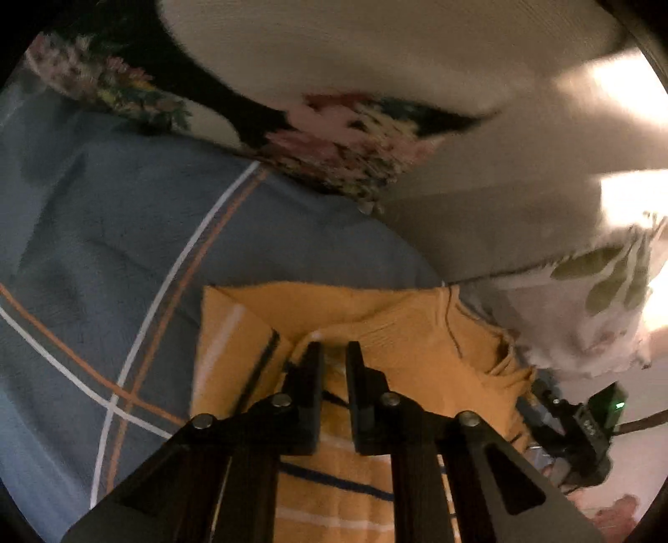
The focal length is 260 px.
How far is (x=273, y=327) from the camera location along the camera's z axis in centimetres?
11.6

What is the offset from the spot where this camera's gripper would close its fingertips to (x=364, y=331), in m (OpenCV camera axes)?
(0.019, -0.006, 0.013)

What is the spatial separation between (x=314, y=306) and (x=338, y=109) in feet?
0.32

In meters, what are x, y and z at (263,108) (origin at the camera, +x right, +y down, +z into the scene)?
(-0.030, -0.076, 0.092)

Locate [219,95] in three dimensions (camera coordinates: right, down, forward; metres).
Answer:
(-0.049, -0.081, 0.082)

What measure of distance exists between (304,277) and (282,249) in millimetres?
20

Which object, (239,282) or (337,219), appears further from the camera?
(337,219)

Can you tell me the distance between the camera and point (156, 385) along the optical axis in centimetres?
9.4

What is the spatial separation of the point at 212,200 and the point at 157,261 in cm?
4.5

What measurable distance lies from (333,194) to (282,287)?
0.275 feet

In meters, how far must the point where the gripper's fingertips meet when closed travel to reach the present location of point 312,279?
0.04

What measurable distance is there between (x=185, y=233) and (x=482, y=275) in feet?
0.91

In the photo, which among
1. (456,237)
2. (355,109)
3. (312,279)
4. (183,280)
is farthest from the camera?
(456,237)

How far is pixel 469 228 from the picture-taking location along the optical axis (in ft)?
0.75

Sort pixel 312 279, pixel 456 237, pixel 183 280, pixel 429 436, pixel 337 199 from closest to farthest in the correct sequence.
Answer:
pixel 429 436 < pixel 183 280 < pixel 312 279 < pixel 337 199 < pixel 456 237

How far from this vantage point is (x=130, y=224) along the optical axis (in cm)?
10.0

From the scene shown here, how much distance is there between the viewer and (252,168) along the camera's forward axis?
0.14 m

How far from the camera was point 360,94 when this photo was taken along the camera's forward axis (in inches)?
3.10

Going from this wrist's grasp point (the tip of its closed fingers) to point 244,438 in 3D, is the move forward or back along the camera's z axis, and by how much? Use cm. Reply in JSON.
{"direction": "back", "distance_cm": 6.9}

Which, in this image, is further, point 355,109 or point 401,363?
point 401,363

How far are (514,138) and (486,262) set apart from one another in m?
0.14

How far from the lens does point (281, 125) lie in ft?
0.35

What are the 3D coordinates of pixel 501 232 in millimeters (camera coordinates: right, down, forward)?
(168, -48, 209)

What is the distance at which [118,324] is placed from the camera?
3.54 inches

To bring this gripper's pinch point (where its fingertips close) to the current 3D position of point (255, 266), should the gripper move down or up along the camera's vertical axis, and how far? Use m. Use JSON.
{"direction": "up", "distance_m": 0.042}

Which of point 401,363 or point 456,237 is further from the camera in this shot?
point 456,237

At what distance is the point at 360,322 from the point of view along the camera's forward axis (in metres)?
0.14
